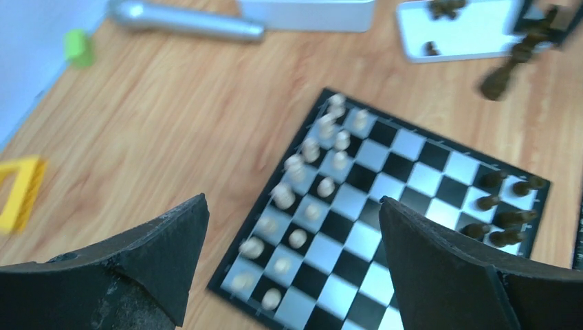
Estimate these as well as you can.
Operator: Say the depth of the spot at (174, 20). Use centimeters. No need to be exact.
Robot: 42 cm
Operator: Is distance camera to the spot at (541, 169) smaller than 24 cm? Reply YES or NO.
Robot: NO
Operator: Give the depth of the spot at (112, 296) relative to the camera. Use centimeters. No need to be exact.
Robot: 7 cm
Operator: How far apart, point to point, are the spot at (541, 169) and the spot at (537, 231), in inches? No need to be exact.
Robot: 3 in
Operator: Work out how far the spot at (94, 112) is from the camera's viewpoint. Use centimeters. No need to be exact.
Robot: 42 cm
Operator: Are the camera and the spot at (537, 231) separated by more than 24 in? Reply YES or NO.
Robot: NO
